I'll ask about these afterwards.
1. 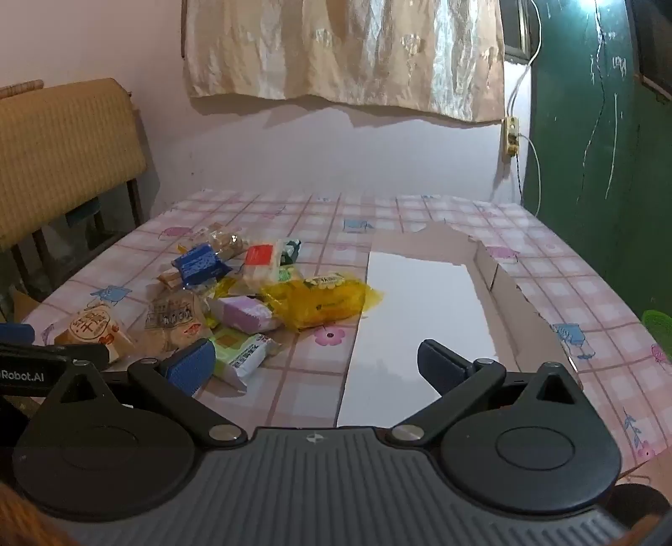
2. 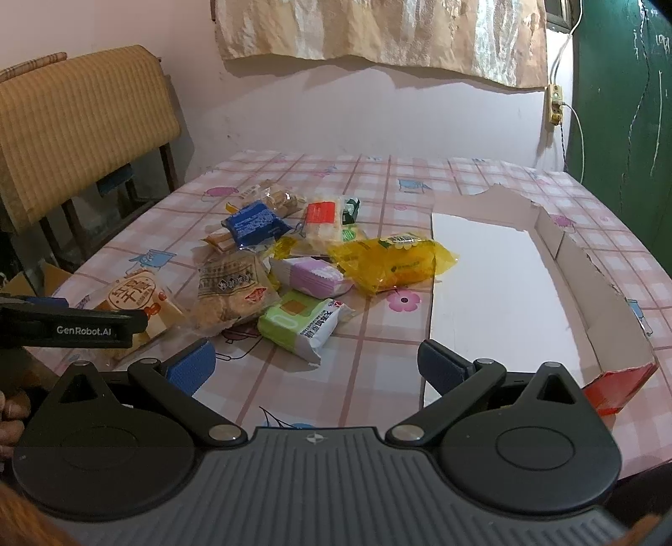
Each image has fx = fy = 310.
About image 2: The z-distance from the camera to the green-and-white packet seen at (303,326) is 242 mm.
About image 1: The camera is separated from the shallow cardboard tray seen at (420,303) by 357 mm.
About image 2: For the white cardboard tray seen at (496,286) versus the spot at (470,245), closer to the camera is the white cardboard tray seen at (496,286).
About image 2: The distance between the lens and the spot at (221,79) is 1035 mm.
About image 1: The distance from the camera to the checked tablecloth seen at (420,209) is 625 mm.
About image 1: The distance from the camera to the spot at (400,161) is 1108 mm.
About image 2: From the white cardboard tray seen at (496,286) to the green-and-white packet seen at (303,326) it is 208 mm.
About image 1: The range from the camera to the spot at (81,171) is 762 mm.
